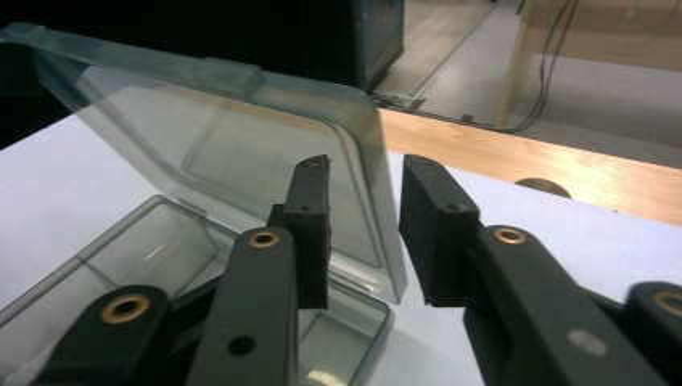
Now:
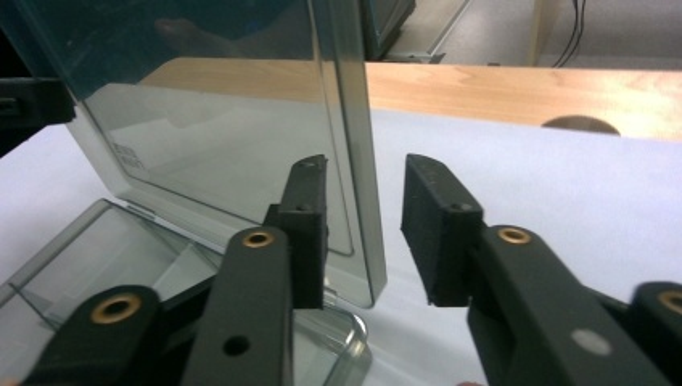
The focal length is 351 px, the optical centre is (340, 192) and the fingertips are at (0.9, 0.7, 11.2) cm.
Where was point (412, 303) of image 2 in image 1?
[410, 302]
